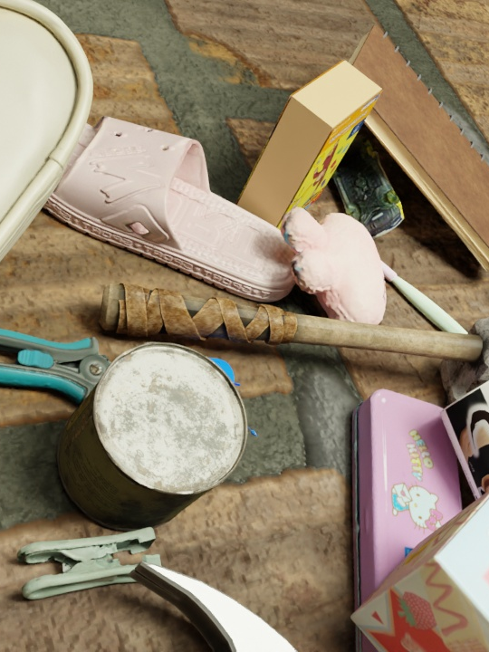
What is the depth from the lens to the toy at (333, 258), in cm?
65.1
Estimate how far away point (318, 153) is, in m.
0.659
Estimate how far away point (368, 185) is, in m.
0.741
